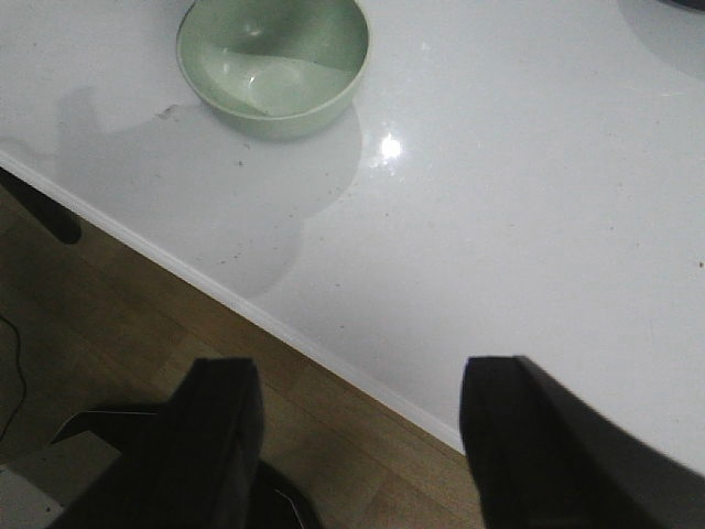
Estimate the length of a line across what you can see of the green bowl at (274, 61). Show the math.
True size ~ 12.4 cm
Edges: (181, 70), (361, 70)
Size in pixels = 361 - 181 = 180 px
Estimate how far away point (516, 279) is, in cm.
37.3
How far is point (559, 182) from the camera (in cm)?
40.3
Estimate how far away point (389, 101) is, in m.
0.43
